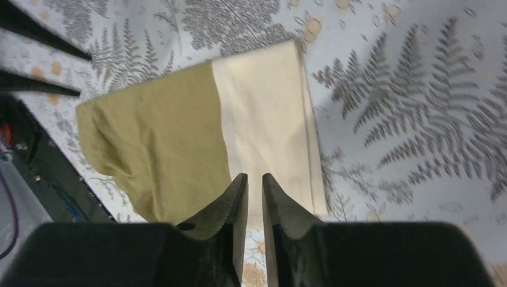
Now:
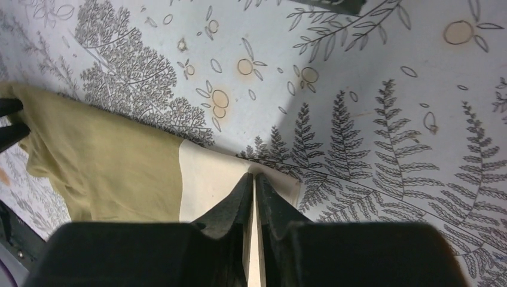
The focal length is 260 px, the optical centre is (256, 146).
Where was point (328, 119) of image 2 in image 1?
[400, 46]
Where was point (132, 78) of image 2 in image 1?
[237, 4]
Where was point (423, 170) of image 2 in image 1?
[466, 88]
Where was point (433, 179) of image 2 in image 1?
[473, 96]
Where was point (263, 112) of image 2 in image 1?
[348, 37]
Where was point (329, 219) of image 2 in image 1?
[381, 131]
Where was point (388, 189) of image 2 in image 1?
[436, 103]
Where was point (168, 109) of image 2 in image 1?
[262, 31]
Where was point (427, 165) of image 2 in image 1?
[470, 85]
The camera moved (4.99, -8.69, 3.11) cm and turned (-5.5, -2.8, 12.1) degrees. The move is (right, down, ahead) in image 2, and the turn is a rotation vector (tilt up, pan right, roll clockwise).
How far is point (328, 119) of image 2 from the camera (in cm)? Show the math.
Match in image 1: (400, 46)
Lens distortion: small
With the camera's turn undone = (400, 46) rotated by (5.5, 2.8, -12.1) degrees = (396, -19)
Parallax in y = -19 - 119 = -138 px
Pixels from centre = -19 - 146 = -165 px
Depth = (focal length * move down - pixels from centre * move ahead) / parallax = (260 * (-8.69) - (-165) * 3.11) / (-138) = (-2259.4 - (-513.15)) / (-138) = -1746.25 / (-138) = 12.7 cm
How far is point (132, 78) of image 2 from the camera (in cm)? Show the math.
Match in image 1: (237, 4)
Lens distortion: small
With the camera's turn undone = (237, 4) rotated by (5.5, 2.8, -12.1) degrees = (215, -23)
Parallax in y = -23 - 78 = -101 px
Pixels from centre = -23 - 146 = -169 px
Depth = (focal length * move down - pixels from centre * move ahead) / parallax = (260 * (-8.69) - (-169) * 3.11) / (-101) = (-2259.4 - (-525.59)) / (-101) = -1733.81 / (-101) = 17.2 cm
